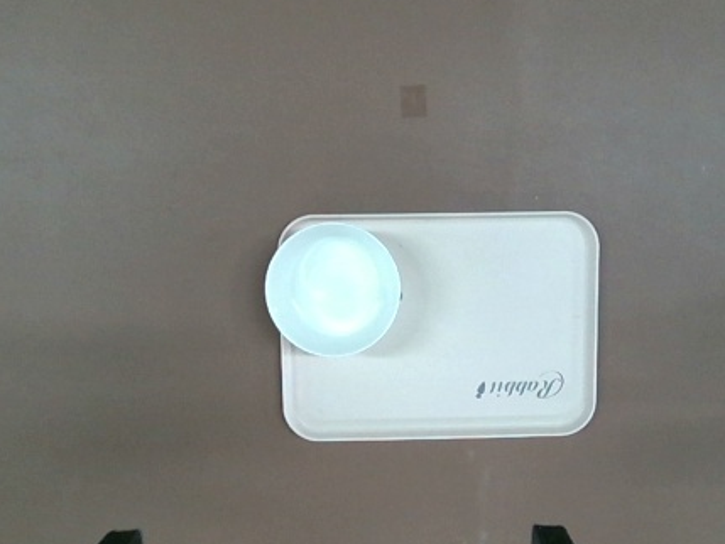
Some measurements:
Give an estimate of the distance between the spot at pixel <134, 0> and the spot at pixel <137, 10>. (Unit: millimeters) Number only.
10

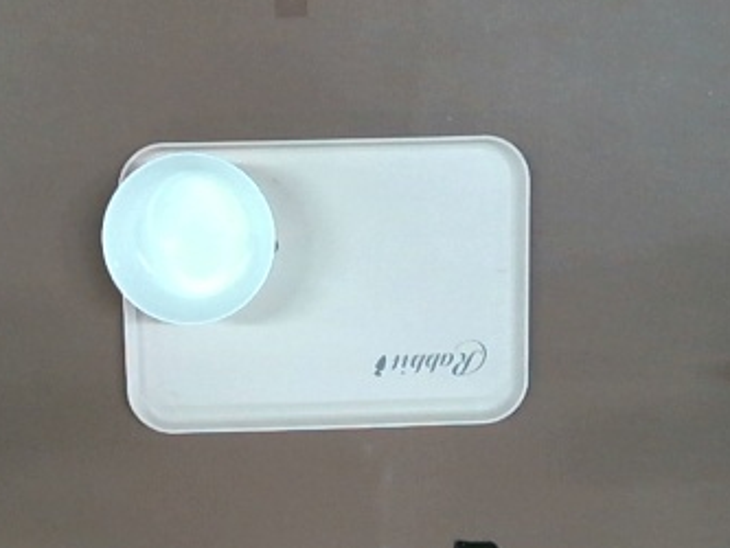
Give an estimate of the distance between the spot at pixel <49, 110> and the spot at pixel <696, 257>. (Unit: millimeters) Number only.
503

